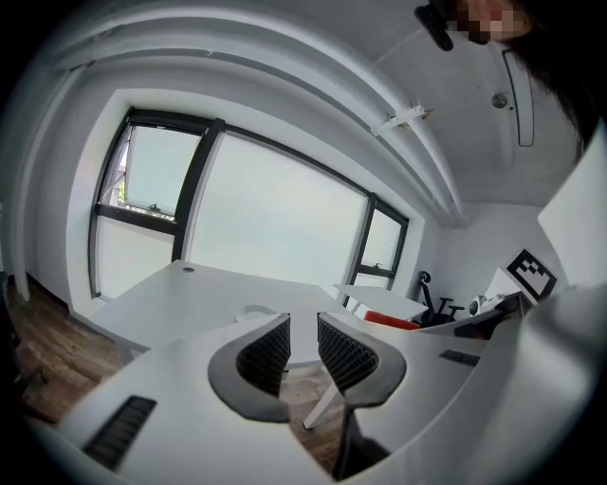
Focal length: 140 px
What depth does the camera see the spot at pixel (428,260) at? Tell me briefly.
1832 mm or so.
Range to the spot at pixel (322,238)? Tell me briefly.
Looks like 1347 mm.
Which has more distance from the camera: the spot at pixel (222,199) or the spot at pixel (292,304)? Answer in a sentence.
The spot at pixel (222,199) is further.
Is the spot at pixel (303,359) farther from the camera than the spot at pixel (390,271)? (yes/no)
no
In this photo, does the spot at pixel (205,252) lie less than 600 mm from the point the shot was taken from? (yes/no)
no
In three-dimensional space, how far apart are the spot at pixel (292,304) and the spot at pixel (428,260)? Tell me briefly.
About 2372 mm apart.
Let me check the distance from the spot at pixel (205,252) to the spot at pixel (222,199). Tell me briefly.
Looks like 424 mm.
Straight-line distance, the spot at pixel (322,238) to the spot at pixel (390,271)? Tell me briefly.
Best guess: 1236 mm.
